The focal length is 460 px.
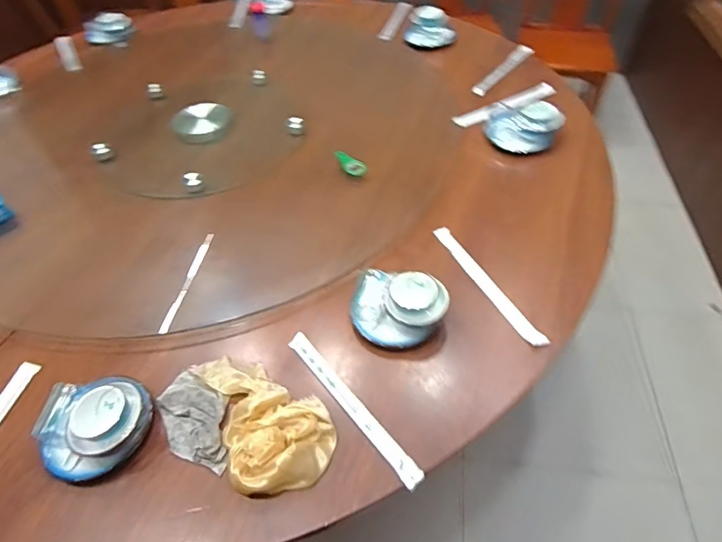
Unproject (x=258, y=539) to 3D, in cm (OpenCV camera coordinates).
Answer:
(-13.6, 35.7, 61.7)

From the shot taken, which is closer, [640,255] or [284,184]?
[284,184]

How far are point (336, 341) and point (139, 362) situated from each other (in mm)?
346

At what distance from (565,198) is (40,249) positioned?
1155 millimetres

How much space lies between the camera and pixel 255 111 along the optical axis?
1281mm

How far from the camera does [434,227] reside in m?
0.961

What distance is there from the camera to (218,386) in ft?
2.440

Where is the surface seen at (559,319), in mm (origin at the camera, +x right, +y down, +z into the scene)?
(338, 83, 791)

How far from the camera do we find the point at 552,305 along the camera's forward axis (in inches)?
32.01

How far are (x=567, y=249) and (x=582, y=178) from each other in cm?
22.4

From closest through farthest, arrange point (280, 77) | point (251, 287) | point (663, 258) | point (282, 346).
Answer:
1. point (282, 346)
2. point (251, 287)
3. point (280, 77)
4. point (663, 258)

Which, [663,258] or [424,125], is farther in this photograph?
[663,258]

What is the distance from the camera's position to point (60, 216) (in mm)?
1086

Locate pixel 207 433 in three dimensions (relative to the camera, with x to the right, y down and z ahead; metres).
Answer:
(-0.227, 0.240, 0.685)

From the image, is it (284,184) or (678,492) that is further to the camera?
(678,492)

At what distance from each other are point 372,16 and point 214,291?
4.435 feet

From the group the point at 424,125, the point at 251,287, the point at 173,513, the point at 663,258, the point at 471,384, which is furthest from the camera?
the point at 663,258

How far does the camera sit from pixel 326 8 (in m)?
1.792

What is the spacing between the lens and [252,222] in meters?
1.011

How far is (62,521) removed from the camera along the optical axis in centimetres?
65.4

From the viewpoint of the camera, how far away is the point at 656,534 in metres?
1.291

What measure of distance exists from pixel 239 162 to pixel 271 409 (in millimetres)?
664

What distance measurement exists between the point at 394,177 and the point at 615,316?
1111mm
